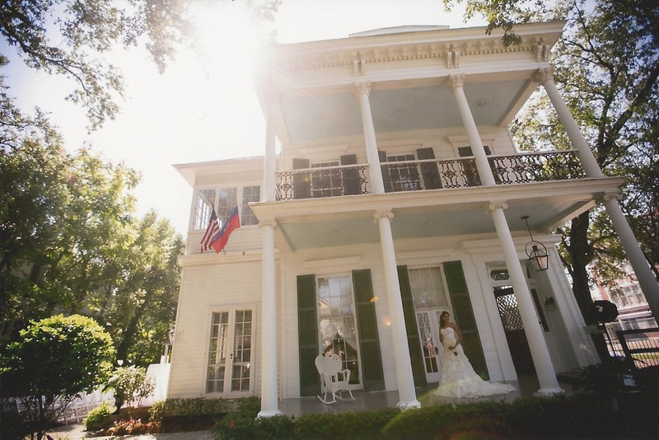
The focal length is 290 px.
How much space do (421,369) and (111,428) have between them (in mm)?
8140

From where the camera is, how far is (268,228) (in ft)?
20.3

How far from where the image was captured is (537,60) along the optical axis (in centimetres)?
750

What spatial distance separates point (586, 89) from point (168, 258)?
2573cm

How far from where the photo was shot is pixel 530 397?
15.1ft

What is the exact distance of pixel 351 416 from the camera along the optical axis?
4547 millimetres

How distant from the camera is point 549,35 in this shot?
741 centimetres

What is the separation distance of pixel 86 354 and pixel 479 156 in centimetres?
975

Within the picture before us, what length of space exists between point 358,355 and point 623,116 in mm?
10844

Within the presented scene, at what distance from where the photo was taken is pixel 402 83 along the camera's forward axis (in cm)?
749

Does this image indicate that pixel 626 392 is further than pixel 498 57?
No

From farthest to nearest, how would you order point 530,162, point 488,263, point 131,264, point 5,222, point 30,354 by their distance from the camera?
point 131,264 > point 5,222 > point 488,263 > point 530,162 > point 30,354

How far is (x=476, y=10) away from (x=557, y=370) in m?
8.70

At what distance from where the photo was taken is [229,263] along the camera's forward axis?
8992 millimetres

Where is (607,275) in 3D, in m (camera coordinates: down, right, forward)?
(2.85, 14.23, 14.61)

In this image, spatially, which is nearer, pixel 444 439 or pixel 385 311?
pixel 444 439

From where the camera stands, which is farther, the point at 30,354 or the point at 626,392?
the point at 30,354

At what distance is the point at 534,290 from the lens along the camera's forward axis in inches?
328

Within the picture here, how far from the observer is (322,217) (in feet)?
21.0

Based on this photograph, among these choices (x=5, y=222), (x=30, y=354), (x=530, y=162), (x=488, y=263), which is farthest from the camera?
(x=5, y=222)

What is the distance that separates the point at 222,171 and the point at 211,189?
0.77 metres

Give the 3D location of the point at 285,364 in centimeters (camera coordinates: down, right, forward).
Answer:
(383, -117, 755)

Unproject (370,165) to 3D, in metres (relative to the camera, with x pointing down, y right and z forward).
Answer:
(-1.27, 0.94, 6.61)
